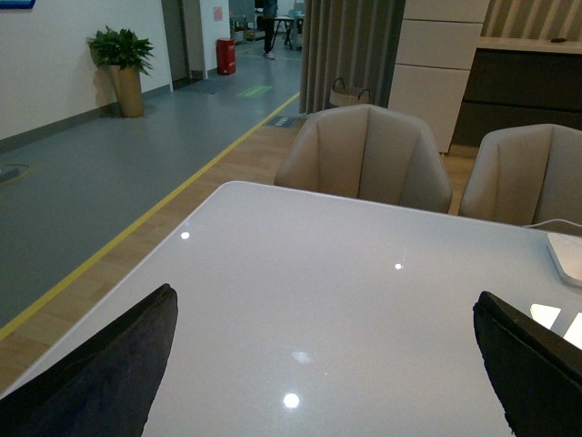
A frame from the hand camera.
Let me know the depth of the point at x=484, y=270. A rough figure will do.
66cm
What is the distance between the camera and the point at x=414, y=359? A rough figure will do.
48cm
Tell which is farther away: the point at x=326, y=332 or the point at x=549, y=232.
the point at x=549, y=232
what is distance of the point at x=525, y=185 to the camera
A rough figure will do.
84cm
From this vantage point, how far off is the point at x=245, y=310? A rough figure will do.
55cm
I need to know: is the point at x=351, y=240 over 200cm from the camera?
no
